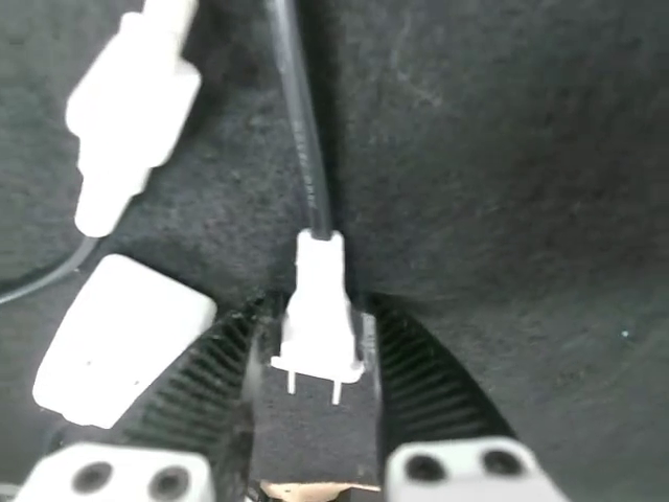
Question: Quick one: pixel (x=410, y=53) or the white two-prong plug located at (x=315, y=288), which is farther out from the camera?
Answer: The white two-prong plug located at (x=315, y=288)

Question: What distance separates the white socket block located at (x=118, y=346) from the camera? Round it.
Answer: About 0.11 metres

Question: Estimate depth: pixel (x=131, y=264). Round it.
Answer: About 0.11 metres

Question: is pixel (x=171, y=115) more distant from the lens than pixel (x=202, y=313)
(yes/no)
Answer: No

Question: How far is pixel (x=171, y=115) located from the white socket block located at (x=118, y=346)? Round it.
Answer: About 0.06 metres

